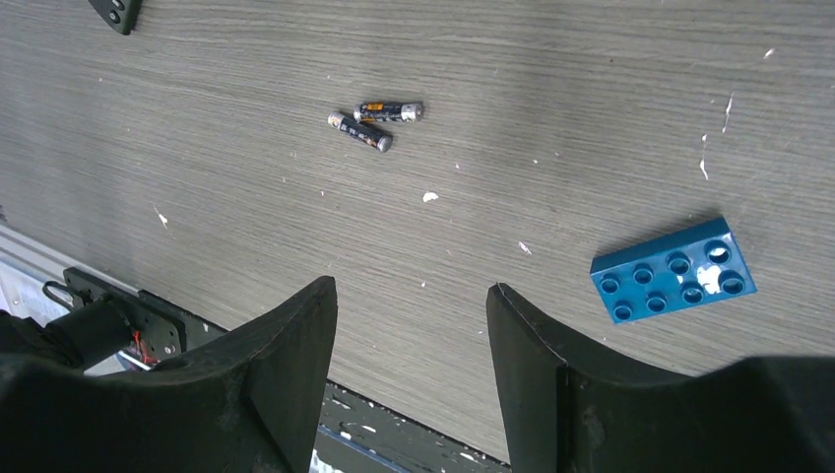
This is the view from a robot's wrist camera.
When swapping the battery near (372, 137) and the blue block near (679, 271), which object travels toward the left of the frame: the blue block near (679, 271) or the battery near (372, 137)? the blue block
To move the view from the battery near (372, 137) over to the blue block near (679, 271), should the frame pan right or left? right
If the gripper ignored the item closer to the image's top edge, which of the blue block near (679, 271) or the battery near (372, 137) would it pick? the blue block
